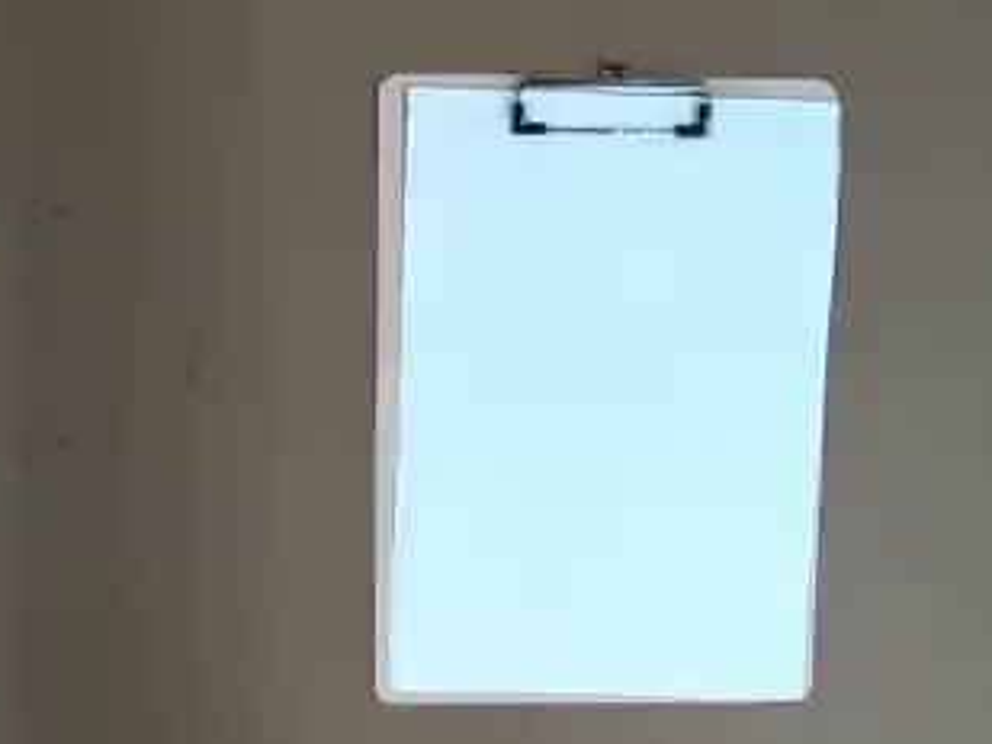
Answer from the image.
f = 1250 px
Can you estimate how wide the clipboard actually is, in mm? 222
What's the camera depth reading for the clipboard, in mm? 611
